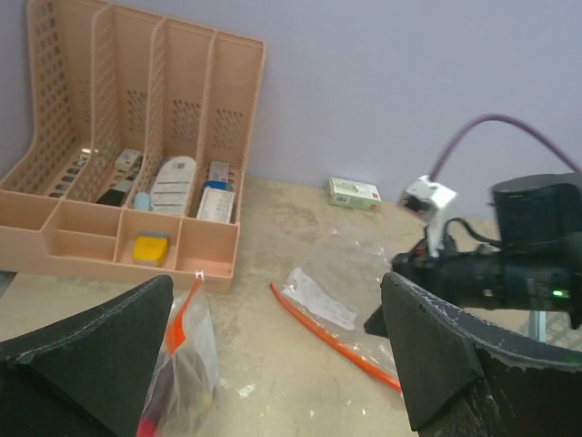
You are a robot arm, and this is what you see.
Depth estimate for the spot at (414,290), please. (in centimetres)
11.9
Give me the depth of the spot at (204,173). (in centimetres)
71.4
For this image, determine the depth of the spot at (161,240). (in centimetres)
51.3
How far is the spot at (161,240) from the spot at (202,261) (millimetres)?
78
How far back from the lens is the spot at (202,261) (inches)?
22.2
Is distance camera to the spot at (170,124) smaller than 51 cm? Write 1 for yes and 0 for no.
0
